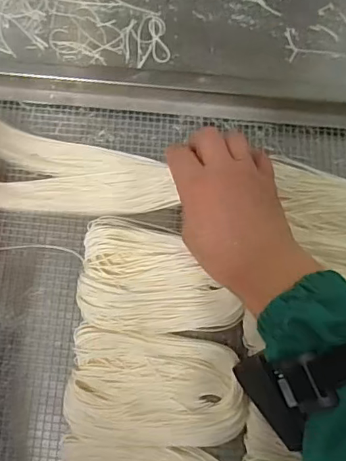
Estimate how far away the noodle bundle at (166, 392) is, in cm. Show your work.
Endpoints: (69, 377), (246, 401)
Physical size ≈ 14.5 cm
Size in the image = √((246 − 69)² + (401 − 377)²) = 179 px
Focal length ≈ 500 px
Distance = focal length × physical size ÷ size in the image = 500 × 14.5 ÷ 179 = 40.5 cm
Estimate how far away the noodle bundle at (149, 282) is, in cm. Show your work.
Endpoints: (76, 304), (241, 304)
Physical size ≈ 14.2 cm
Size in the image = 241 − 76 = 165 px
Distance = focal length × physical size ÷ size in the image = 500 × 14.2 ÷ 165 = 43.0 cm
